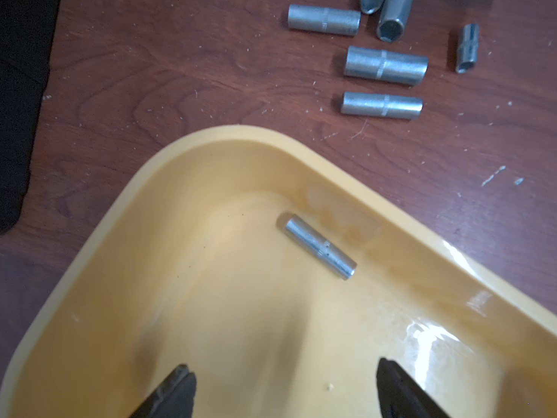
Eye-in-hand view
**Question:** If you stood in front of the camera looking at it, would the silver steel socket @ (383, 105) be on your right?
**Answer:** no

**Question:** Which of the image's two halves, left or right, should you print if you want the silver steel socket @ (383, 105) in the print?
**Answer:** right

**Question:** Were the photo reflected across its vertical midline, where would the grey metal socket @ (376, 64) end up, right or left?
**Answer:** left

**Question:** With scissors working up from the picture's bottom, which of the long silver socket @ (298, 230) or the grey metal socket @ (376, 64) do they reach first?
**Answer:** the long silver socket

